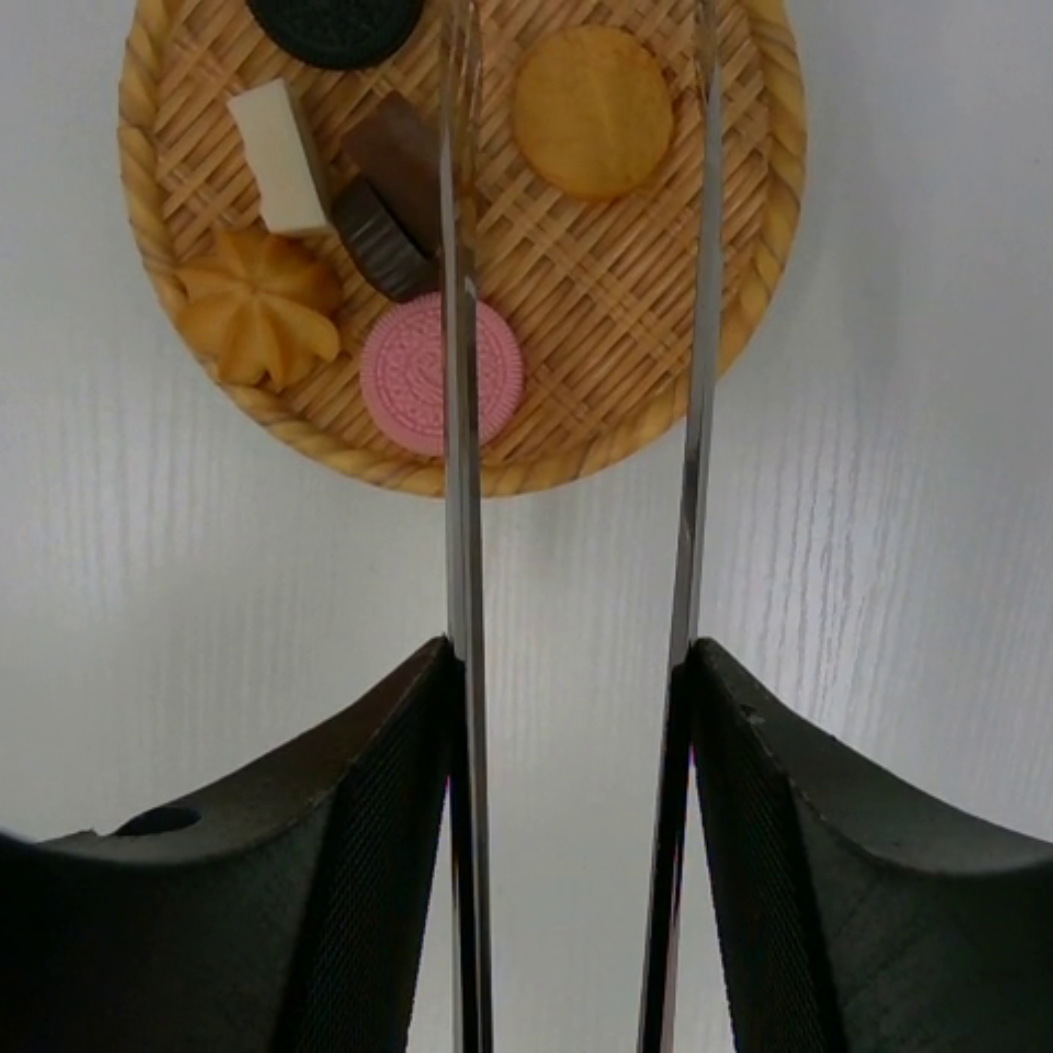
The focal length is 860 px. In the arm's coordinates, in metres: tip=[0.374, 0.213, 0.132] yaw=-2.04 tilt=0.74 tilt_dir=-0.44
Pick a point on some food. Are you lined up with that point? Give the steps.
Food: pixel (431, 374)
Going straight down, the gripper lands at: (583, 552)
Error right in the picture: about -0.041 m
Error up in the picture: about 0.051 m
Picture right, in the arm's axes = (cos(yaw), sin(yaw)) = (cos(-2.04), sin(-2.04)) = (-0.452, -0.892)
Picture up, in the arm's axes = (-sin(yaw), cos(yaw)) = (0.892, -0.452)
Move = error right * picture right + error up * picture up = -0.041 * (-0.452, -0.892) + 0.051 * (0.892, -0.452) = (0.064, 0.014) m
Target = tip + move = (0.374, 0.213) + (0.064, 0.014) = (0.438, 0.227) m
Length of the move = sqrt(0.064^2 + 0.014^2) = 0.066 m
Lined up (within 0.02 m)? 0.066 >= 0.02, so no
